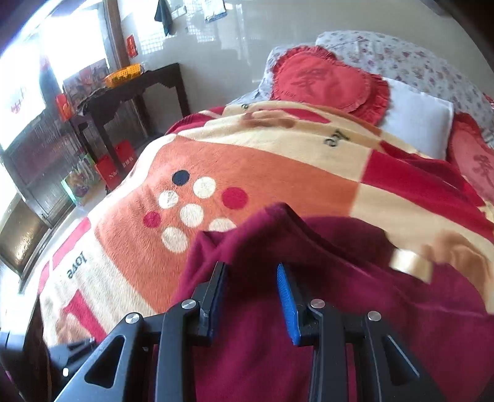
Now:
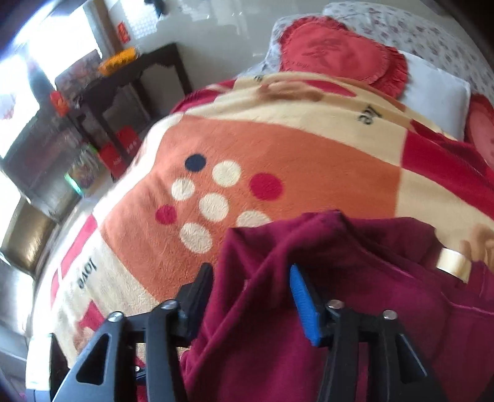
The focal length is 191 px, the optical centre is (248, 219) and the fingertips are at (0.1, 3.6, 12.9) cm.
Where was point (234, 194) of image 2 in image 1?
[209, 204]
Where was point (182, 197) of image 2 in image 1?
[167, 206]
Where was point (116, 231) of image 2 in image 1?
[108, 231]
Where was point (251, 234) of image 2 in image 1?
[217, 235]
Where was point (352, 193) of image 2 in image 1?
[307, 205]
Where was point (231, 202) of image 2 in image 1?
[205, 211]
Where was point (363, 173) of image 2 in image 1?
[321, 188]
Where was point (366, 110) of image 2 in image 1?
[334, 134]
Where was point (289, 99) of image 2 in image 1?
[266, 126]
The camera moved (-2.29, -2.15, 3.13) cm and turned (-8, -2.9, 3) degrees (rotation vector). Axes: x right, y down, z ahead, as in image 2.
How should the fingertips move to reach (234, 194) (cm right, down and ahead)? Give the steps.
In image 1: (209, 204)
Lens distortion: small
Without the rotation = (209, 204) rotated by (8, 2.9, -3) degrees = (217, 179)
Shift in x = 217 - 234 = -17 px
Pixels from centre = 217 - 248 = -31 px
Depth = (focal length * move right - pixels from centre * move ahead) / shift = (191 * (-2.29) - (-31) * 3.13) / (-17) = (-437.39 - (-97.03)) / (-17) = -340.36 / (-17) = 20.0 cm
Right of the camera = (x - centre x) * depth / focal length = (234 - 248) * 20.0 / 191 = -1.5 cm
Down from the camera = (y - centre y) * depth / focal length = (194 - 219) * 20.0 / 191 = -2.6 cm
Offset = (right, down, depth) - fingertips = (-1.5, -2.6, 20.0) - (0.1, 3.6, 12.9) = (-1.6, -6.2, 7.1) cm
Would closing now pinch that exact spot? no
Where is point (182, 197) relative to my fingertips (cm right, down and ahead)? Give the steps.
In image 1: (167, 206)
Lens distortion: small
Without the rotation = (167, 206) rotated by (8, 2.9, -3) degrees = (176, 183)
Shift in y = 183 - 197 = -14 px
Pixels from centre = 183 - 219 = -36 px
Depth = (focal length * move down - pixels from centre * move ahead) / shift = (191 * (-2.15) - (-36) * 3.13) / (-14) = (-410.65 - (-112.68)) / (-14) = -297.97 / (-14) = 21.3 cm
Right of the camera ≈ -7.7 cm
Down from the camera ≈ -2.6 cm
Offset = (right, down, depth) - fingertips = (-7.7, -2.6, 21.3) - (0.1, 3.6, 12.9) = (-7.8, -6.2, 8.4) cm
Would closing now pinch that exact spot? no
